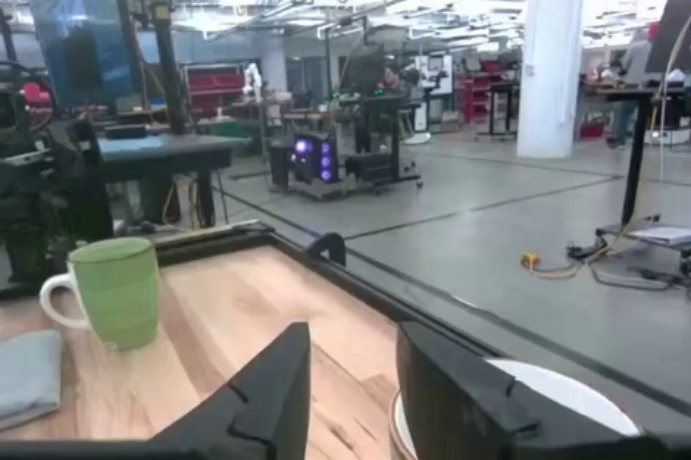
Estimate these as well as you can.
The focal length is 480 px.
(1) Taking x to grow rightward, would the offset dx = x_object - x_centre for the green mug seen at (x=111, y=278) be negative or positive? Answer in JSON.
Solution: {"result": "negative"}
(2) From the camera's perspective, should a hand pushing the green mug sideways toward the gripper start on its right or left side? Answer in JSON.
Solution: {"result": "left"}
